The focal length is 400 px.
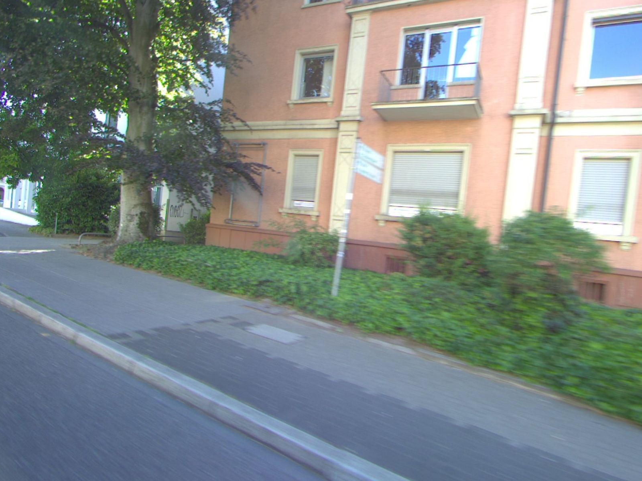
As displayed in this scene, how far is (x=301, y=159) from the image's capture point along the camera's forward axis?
14063 mm

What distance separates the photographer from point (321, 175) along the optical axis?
530 inches

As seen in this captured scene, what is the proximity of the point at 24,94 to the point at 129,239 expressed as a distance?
4773 mm

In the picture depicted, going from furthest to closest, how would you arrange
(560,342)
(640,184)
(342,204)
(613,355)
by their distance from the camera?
(342,204) > (640,184) > (560,342) > (613,355)

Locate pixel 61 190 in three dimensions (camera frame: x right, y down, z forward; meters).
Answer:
(-11.65, -2.16, 18.42)

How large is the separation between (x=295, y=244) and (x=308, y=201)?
11.2 feet

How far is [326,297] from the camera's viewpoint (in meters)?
6.84

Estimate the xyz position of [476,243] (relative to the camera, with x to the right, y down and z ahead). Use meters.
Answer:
(2.89, 0.05, 7.25)

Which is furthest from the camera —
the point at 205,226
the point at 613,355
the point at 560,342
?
the point at 205,226

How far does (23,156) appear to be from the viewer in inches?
752

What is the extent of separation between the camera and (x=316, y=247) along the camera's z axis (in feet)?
34.3

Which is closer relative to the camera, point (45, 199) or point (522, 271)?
point (522, 271)

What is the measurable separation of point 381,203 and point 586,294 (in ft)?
19.2

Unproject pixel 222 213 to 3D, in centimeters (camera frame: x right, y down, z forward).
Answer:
(-379, -100, 1549)

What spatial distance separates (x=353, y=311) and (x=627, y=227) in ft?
25.3

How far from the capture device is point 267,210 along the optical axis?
14486 millimetres

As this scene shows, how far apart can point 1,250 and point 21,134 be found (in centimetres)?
539

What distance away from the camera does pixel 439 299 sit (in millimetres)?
6406

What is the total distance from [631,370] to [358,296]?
390cm

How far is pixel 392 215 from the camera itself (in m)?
11.8

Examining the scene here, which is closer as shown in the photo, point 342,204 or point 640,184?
point 640,184

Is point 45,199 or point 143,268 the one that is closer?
point 143,268

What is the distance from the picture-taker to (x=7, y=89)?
37.4 feet
